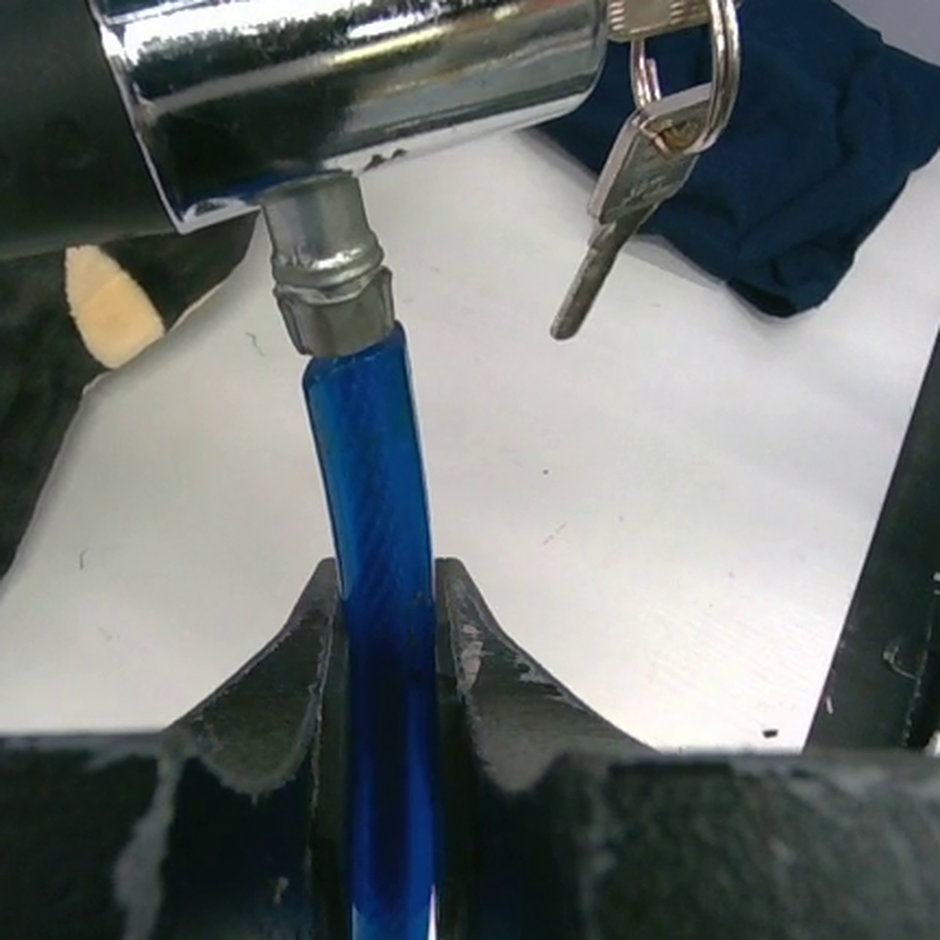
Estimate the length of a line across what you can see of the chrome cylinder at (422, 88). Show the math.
True size ~ 3.8 cm
Edge pixels: (122, 88), (590, 88)
Size in pixels = 590 - 122 = 468 px
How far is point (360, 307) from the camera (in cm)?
8.2
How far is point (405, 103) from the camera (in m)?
0.066
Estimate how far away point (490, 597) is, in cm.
37.2
